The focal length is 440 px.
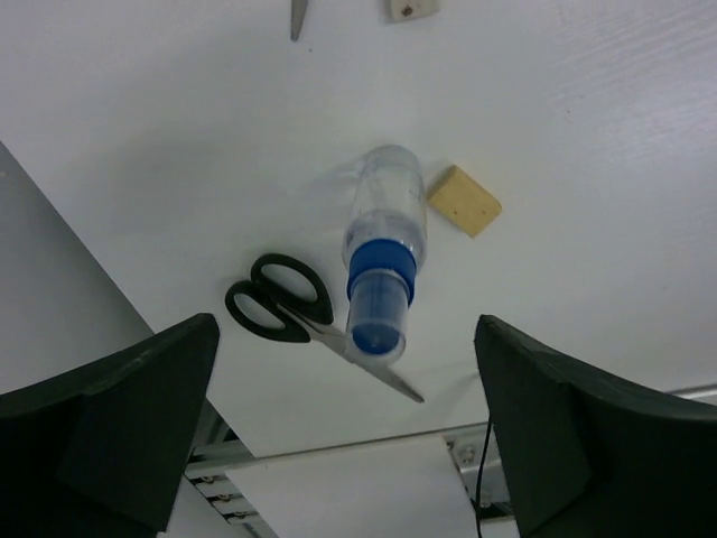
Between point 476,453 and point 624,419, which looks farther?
point 476,453

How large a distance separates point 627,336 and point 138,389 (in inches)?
10.72

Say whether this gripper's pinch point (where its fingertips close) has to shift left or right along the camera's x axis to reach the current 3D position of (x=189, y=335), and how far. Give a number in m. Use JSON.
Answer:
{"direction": "left", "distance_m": 0.045}

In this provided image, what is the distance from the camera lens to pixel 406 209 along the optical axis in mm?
159

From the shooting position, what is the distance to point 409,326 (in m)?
0.279

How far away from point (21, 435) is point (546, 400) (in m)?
0.095

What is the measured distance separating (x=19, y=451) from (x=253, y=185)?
0.187 metres

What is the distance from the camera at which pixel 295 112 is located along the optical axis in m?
0.213

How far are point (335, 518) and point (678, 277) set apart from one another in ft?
1.126

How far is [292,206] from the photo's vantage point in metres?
0.241

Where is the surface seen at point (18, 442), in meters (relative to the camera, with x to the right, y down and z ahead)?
(-0.051, 0.025, 0.065)

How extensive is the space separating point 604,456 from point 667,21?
0.191 meters

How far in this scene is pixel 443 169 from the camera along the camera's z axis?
0.221 m

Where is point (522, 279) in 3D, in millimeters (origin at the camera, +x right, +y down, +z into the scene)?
(93, 3, 252)

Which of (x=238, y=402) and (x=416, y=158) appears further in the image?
(x=238, y=402)

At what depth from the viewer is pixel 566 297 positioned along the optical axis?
0.255m

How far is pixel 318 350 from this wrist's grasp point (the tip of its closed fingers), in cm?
15.5

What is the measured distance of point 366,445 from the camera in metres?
0.347

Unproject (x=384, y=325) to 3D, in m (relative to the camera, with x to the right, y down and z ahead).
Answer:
(0.006, 0.013, 0.117)

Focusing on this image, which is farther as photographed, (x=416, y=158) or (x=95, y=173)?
(x=95, y=173)

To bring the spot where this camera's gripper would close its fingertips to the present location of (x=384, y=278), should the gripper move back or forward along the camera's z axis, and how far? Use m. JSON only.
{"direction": "back", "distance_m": 0.019}

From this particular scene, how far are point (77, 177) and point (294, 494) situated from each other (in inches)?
12.08

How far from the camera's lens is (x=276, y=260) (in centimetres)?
25.6

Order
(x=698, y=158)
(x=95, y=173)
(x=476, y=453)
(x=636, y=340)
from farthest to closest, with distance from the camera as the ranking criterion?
(x=476, y=453), (x=636, y=340), (x=95, y=173), (x=698, y=158)

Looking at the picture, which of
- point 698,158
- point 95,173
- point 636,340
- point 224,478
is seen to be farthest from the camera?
point 224,478

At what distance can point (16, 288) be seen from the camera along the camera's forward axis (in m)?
0.314

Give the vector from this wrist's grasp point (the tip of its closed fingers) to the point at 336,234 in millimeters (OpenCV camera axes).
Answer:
(-8, -39, 99)
